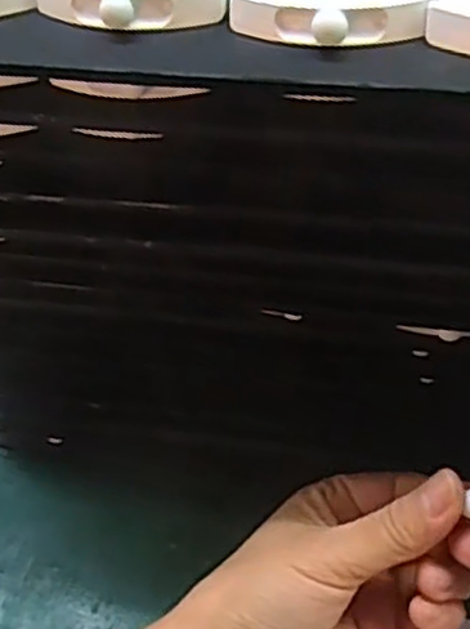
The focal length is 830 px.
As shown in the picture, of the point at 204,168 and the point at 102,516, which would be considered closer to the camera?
the point at 204,168

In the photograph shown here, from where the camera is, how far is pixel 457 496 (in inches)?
11.22

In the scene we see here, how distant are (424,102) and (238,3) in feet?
0.20

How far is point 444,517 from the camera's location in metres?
0.29

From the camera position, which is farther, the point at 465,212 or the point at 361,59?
the point at 465,212

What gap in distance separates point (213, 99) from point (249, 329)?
0.327ft

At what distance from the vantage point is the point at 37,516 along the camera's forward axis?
40.7cm

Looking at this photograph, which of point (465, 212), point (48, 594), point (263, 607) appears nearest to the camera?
point (465, 212)

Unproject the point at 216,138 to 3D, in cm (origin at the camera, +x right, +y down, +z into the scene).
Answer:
(-0.6, -5.7, 26.3)

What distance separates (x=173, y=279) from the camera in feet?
1.01

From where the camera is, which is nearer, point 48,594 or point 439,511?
point 439,511

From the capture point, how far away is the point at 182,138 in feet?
0.87

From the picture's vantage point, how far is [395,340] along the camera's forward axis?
0.31m

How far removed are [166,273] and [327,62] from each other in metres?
0.11

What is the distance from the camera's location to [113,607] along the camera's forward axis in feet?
1.23

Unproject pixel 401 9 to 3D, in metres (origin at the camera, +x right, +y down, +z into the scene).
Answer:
(0.047, -0.086, 0.227)

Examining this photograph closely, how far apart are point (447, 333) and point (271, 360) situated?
0.231 ft

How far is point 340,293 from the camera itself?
300mm

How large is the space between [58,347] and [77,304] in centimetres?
3.6

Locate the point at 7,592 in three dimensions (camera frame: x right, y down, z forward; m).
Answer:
(-0.102, 0.123, 0.381)

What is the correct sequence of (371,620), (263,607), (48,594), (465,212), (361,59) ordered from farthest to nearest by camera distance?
1. (48,594)
2. (371,620)
3. (263,607)
4. (465,212)
5. (361,59)

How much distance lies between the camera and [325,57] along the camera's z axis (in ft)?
0.76

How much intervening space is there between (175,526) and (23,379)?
0.10 meters
